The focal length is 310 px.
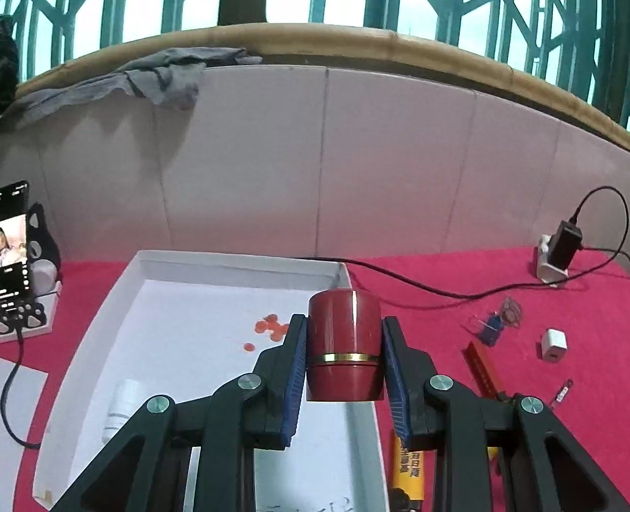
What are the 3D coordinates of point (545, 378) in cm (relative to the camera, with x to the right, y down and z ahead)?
(24.7, 13.6, 24.3)

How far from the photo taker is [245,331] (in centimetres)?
30.0

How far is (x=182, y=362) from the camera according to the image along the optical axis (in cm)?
26.0

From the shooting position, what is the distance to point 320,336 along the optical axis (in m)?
0.103

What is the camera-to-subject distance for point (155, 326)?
290 mm

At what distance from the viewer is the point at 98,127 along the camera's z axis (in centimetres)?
27.6

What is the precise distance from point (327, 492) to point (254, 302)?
0.214 metres

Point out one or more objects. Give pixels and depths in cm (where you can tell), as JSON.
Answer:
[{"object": "small white bottle", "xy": [123, 405], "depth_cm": 17.8}, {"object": "red tablecloth", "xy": [595, 425]}]

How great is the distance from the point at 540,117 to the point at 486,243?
231 mm

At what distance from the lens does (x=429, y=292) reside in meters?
0.345

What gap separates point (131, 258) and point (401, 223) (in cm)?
38.1

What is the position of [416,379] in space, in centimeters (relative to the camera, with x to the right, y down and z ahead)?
(2.9, 3.5, 7.9)

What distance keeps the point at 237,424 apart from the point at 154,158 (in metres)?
0.339

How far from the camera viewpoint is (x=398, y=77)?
30.1 cm

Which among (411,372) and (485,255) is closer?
(411,372)

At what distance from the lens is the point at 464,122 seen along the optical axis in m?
0.337

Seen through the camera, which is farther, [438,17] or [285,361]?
[438,17]

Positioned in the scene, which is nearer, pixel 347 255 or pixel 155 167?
pixel 155 167
